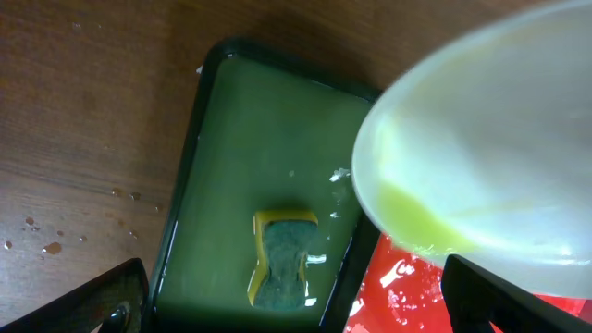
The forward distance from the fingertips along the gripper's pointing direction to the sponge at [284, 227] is 5.7 inches.
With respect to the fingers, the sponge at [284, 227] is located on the left.
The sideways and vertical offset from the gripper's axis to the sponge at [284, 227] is 0.4 inches to the left and 3.7 inches down.
